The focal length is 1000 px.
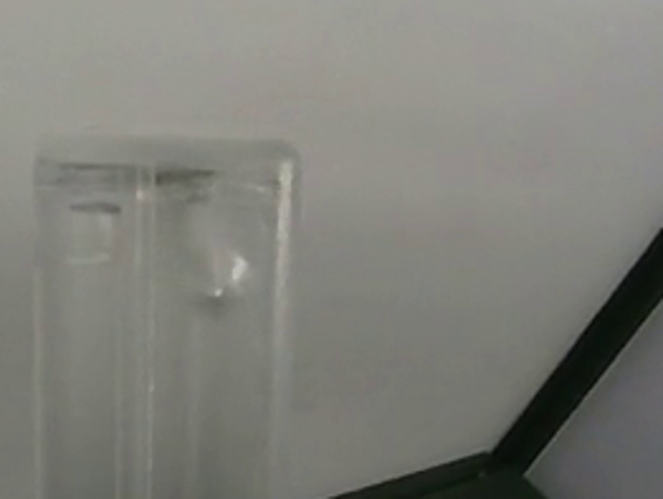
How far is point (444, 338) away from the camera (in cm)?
72.1

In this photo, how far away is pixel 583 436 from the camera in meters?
0.957

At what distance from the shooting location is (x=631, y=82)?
2.157 ft

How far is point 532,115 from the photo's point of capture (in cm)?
59.8

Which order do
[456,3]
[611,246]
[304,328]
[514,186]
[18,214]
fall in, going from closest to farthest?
1. [18,214]
2. [456,3]
3. [304,328]
4. [514,186]
5. [611,246]

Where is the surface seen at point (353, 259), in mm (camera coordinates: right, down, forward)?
(10, 6, 561)

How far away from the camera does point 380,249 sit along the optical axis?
0.575 metres

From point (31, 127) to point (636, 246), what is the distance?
25.20 inches

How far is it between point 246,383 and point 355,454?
698 mm

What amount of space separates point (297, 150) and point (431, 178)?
128 millimetres

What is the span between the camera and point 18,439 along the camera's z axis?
454 millimetres

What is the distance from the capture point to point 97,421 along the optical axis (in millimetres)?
65

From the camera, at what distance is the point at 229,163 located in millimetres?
68

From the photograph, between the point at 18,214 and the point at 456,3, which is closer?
the point at 18,214

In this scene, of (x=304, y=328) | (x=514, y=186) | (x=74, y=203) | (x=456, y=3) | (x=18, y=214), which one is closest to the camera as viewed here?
(x=74, y=203)

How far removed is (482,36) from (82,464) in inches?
18.30

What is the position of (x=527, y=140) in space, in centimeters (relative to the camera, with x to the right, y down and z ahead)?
(11.2, -6.3, 61.4)

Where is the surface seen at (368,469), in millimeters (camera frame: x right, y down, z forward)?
(27, 172, 787)

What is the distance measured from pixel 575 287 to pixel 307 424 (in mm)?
285

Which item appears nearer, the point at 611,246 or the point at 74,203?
the point at 74,203

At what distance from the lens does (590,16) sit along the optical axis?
0.569 m

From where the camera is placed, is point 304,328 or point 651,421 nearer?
point 304,328
